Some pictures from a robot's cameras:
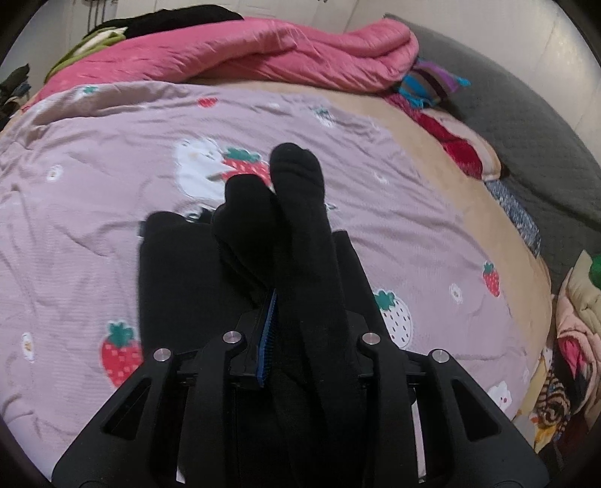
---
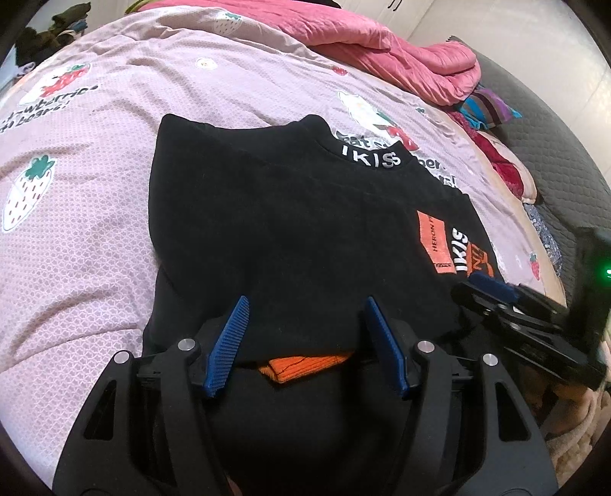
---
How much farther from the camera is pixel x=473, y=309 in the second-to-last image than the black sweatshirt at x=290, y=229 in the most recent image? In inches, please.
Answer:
5.6 inches.
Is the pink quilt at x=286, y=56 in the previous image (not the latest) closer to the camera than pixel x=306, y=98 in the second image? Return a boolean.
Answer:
False
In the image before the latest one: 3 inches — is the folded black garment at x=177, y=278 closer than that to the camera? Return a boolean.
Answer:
False
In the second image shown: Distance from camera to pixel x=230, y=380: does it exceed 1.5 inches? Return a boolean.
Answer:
True
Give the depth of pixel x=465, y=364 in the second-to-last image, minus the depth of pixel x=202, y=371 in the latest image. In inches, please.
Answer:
6.3 inches.
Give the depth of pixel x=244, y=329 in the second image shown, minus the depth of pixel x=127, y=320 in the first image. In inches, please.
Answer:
-2.5 inches.
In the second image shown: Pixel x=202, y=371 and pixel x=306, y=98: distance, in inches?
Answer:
Approx. 13.9 inches.
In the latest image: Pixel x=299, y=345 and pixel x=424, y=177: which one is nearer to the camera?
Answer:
Pixel x=299, y=345.
